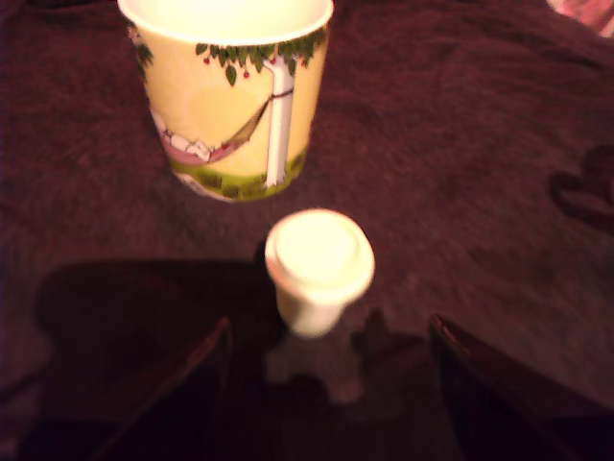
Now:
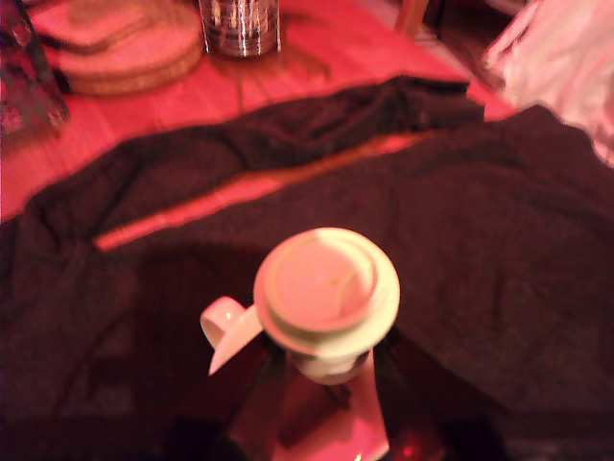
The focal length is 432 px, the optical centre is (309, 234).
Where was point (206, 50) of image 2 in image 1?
out of view
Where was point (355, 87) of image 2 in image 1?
out of view
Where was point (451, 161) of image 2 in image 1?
out of view
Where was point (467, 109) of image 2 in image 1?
out of view
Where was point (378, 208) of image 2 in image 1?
hidden
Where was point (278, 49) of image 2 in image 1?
out of view
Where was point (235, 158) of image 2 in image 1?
out of view
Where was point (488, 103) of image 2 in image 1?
out of view
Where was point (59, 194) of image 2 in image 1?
out of view
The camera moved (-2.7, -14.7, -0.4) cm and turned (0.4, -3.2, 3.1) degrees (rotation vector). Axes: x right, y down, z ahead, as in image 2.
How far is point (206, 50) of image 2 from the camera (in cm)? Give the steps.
In image 1: out of view, so can't triangulate
Estimated depth ≈ 50.2 cm
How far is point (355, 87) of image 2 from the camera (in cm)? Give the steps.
In image 1: out of view, so can't triangulate
Estimated depth ≈ 42.8 cm
